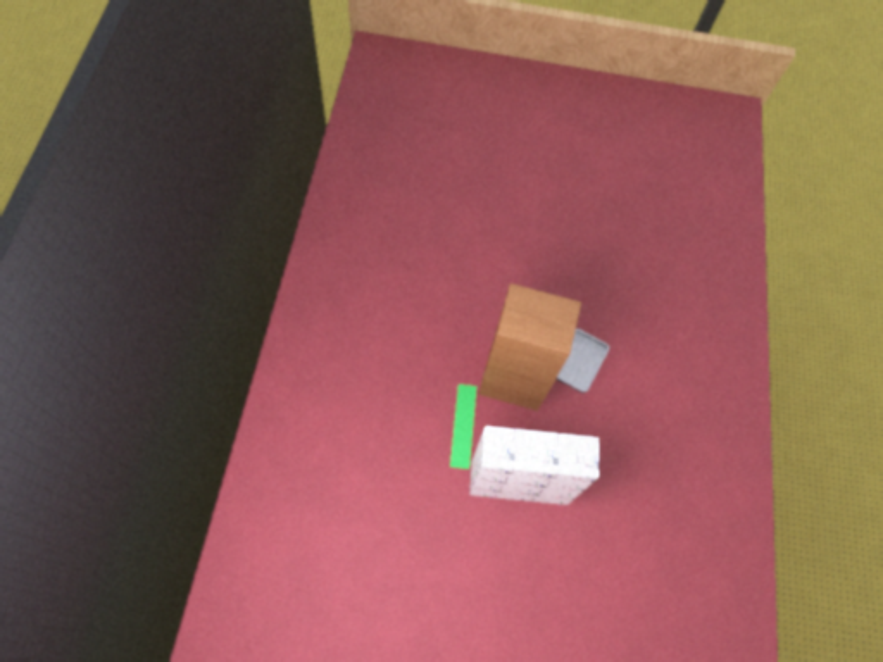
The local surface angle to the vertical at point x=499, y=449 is 90°.
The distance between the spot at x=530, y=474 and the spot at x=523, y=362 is 15.6 cm.
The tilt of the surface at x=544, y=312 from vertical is 90°.
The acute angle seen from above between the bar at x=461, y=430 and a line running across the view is 84°.
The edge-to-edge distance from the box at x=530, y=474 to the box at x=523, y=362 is 9.3 cm.
